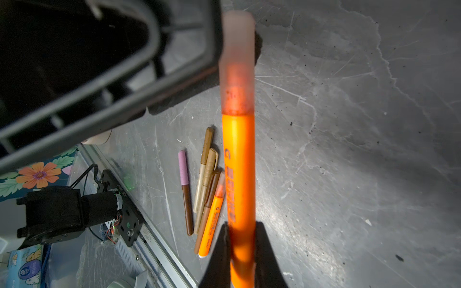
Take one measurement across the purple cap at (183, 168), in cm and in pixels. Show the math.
True size ≈ 5.9 cm
Edges: (181, 150), (185, 184)
Size in pixels = √((185 - 181)² + (184 - 150)²) = 34 px
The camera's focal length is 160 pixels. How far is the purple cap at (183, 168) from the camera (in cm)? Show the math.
Depth = focal length · true size / size in pixels = 160 · 5.9 / 34 = 27.8 cm
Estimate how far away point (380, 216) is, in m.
0.165
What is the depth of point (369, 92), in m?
0.177
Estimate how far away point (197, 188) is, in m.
0.268
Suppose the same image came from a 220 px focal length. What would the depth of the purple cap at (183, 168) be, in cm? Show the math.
Depth = focal length · true size / size in pixels = 220 · 5.9 / 34 = 38.2 cm
